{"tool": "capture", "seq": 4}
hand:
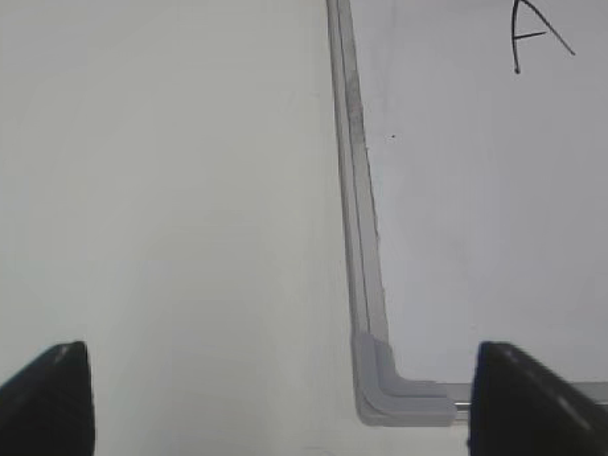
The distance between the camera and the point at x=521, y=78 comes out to 50.5 centimetres.
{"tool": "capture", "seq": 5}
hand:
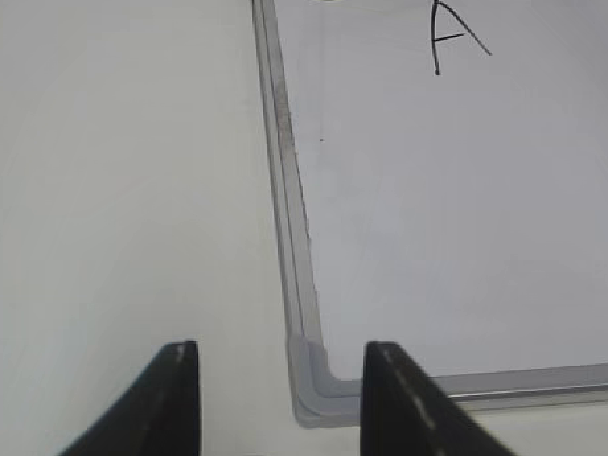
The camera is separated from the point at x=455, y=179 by 45.1 centimetres.
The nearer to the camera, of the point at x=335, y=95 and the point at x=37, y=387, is the point at x=37, y=387.
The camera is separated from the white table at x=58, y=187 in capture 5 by 44.7 centimetres.
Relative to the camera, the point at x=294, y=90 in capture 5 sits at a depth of 50.6 centimetres.
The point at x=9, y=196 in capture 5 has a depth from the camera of 44.1 centimetres.
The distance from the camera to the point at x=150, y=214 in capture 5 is 43.3 centimetres.
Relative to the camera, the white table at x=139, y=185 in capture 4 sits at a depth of 45.2 centimetres.
